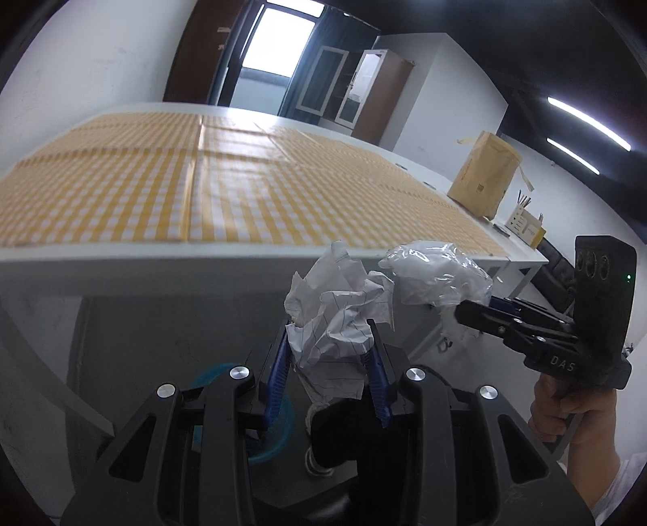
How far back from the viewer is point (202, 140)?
1.350 ft

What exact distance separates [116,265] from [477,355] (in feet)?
5.942

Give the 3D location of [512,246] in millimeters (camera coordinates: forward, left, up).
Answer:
(764, -715, 84)

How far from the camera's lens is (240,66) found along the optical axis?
2407 mm

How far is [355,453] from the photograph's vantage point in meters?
0.436

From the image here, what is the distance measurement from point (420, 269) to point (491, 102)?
3.928m

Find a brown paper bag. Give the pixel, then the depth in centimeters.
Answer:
(485, 178), 76.7 centimeters

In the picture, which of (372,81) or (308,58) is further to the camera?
(308,58)

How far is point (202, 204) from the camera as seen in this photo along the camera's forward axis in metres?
0.228

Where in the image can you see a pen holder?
(526, 227)

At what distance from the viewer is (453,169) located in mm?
2973

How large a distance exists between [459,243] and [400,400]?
46.3cm

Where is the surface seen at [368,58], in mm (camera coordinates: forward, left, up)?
(2198, -512, 2559)

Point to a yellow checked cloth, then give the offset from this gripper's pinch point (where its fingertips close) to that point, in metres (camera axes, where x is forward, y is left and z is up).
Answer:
[162,190], offset (0.092, 0.183, 0.120)

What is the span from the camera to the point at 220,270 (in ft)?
0.615

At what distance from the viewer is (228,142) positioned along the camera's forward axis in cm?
45.1

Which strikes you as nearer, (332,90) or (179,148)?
(179,148)

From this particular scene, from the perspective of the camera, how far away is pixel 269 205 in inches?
10.93

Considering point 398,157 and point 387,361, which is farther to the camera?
point 398,157

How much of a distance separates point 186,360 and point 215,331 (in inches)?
7.23
